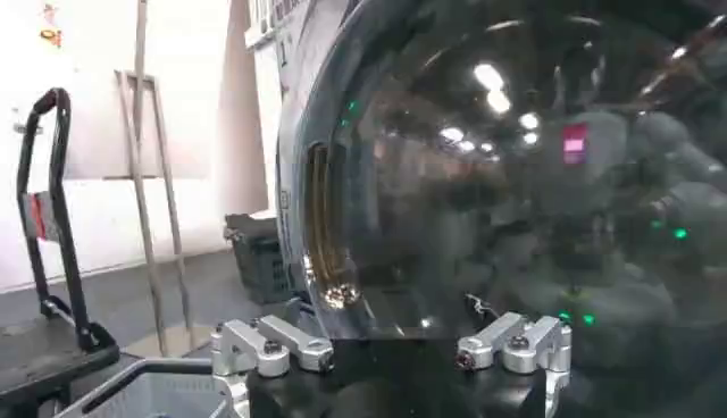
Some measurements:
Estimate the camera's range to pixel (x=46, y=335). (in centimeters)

111

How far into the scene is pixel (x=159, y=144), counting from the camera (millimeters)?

1435

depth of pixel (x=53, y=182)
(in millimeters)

891

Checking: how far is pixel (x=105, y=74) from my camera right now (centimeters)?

122

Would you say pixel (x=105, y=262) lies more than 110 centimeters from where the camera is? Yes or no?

Yes.

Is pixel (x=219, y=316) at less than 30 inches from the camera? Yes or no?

No.

